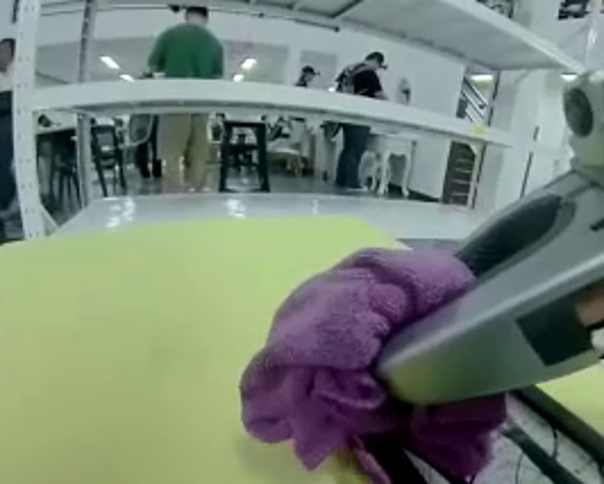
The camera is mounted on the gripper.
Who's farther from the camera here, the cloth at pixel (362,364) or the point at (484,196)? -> The point at (484,196)
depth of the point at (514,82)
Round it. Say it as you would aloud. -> Sixty-seven inches
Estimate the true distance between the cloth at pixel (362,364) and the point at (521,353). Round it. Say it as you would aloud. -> Two inches
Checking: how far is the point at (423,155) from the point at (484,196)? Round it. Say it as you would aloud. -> One hundred one inches
